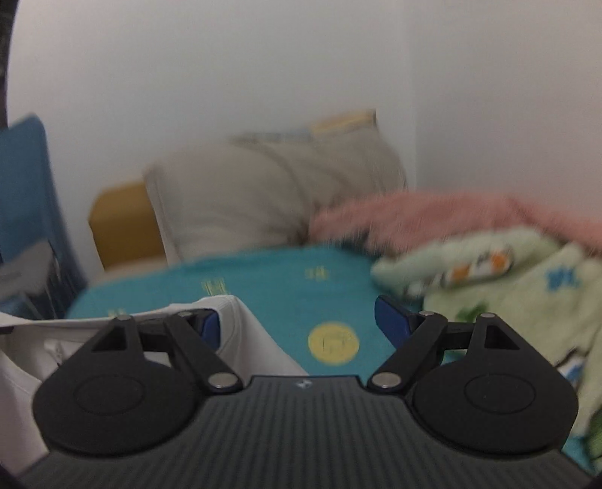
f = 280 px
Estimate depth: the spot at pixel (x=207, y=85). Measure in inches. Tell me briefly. In this image, the depth of the spot at pixel (x=207, y=85) is roughly 27.4 in.
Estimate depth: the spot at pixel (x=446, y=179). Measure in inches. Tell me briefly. In this image, the depth of the spot at pixel (x=446, y=179) is roughly 32.7 in.
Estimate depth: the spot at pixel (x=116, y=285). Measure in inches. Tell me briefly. In this image, the depth of the spot at pixel (x=116, y=285) is roughly 19.7 in.
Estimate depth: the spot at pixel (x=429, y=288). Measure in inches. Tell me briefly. In this image, the depth of the spot at pixel (x=429, y=288) is roughly 13.6 in.
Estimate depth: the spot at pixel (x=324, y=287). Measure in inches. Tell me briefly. In this image, the depth of the spot at pixel (x=324, y=287) is roughly 18.6 in.
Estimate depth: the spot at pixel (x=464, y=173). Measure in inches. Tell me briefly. In this image, the depth of the spot at pixel (x=464, y=173) is roughly 29.3 in.
